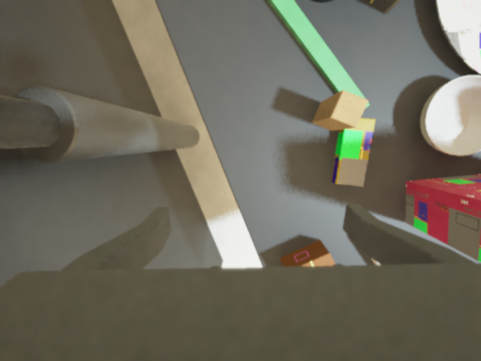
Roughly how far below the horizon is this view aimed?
80 degrees.

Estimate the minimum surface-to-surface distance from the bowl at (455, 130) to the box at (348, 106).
8.0 cm.

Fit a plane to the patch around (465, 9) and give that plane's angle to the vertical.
90 degrees.

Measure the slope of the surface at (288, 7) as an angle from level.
0 degrees.

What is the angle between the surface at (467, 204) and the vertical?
0 degrees.

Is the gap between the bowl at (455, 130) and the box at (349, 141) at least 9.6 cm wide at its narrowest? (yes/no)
No.

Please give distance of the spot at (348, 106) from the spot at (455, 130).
16.5 cm.

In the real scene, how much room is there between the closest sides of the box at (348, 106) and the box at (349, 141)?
0.4 cm.

